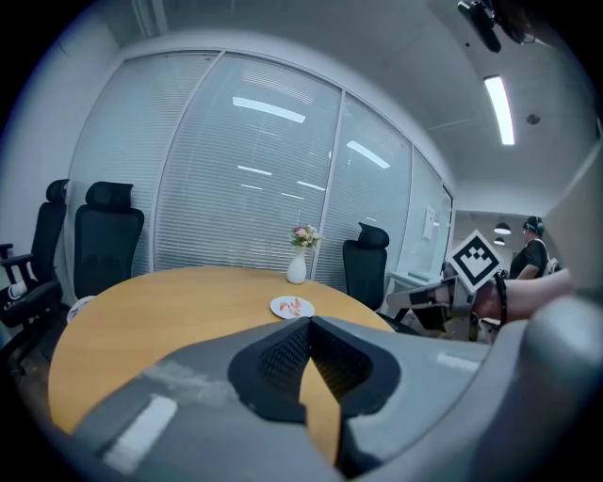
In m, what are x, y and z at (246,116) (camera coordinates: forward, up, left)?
(0.678, 0.797, 0.361)

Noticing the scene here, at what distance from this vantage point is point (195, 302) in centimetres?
35.8

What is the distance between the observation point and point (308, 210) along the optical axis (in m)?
0.927

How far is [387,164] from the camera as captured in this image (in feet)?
3.715

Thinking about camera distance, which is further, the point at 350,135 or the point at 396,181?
the point at 396,181

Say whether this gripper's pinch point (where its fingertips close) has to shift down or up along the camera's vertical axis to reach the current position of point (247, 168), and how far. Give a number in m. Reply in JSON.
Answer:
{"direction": "up", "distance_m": 0.497}

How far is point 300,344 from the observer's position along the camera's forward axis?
89 mm

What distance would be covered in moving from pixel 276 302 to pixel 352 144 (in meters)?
1.206

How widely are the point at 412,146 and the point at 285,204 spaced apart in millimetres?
1754

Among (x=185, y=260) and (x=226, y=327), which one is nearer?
(x=226, y=327)

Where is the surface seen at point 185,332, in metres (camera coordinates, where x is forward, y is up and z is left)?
(0.238, -0.208, 0.275)

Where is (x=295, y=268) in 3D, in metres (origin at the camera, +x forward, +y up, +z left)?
(0.696, -0.128, 0.043)

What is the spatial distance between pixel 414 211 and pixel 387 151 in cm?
75.1

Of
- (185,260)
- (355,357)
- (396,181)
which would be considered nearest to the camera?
(355,357)

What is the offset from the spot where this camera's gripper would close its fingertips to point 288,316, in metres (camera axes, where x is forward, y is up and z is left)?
(0.294, -0.173, 0.055)

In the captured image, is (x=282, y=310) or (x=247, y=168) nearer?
(x=282, y=310)

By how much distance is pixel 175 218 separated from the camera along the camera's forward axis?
640 millimetres

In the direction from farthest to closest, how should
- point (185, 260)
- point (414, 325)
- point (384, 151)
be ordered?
point (414, 325), point (384, 151), point (185, 260)

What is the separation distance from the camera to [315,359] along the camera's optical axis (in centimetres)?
9.5

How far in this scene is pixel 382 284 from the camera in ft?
3.341

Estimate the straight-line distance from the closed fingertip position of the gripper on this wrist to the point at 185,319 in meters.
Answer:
0.384

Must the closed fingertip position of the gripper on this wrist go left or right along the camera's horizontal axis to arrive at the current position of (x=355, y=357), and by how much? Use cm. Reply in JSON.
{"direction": "right", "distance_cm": 2.0}

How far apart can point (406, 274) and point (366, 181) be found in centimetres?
106.7

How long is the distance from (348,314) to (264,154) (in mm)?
947

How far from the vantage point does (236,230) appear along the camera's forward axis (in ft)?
2.562

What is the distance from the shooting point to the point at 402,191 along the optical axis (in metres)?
1.262

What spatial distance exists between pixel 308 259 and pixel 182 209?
84.4cm
